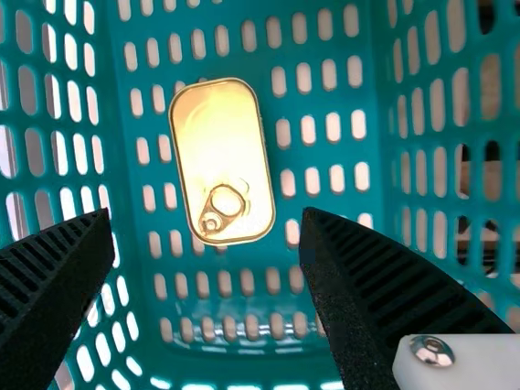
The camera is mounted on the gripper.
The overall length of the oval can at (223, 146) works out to 10.4 cm.
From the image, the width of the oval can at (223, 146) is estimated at 5.8 cm.
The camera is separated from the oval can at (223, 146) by 22.6 cm.
